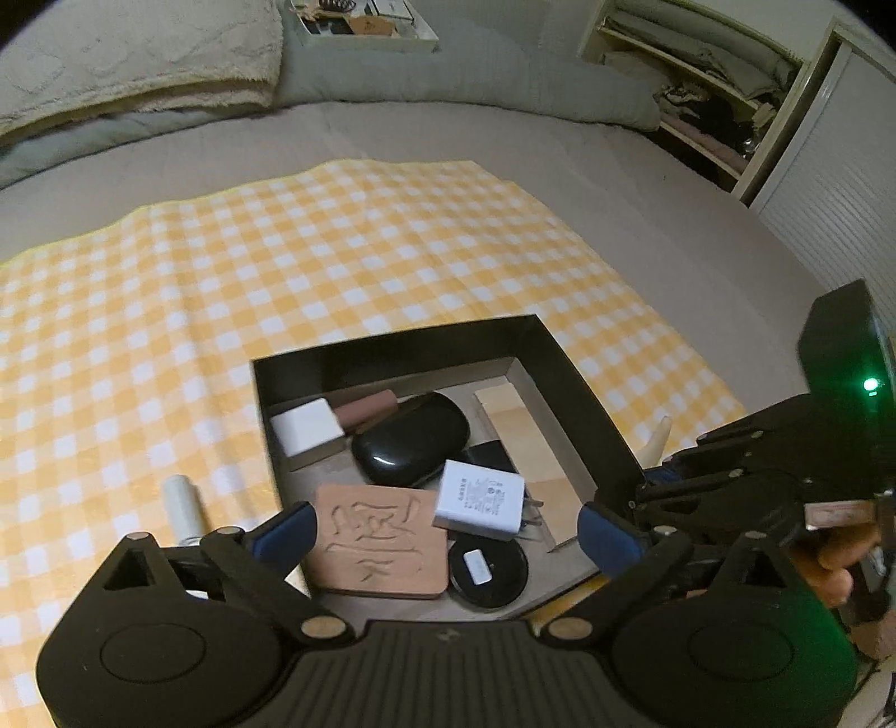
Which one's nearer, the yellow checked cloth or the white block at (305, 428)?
white block
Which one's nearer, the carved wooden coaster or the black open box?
carved wooden coaster
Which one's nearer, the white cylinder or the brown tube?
white cylinder
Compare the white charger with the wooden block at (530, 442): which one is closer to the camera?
white charger
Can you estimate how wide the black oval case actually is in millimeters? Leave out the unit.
46
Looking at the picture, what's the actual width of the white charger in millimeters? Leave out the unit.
46
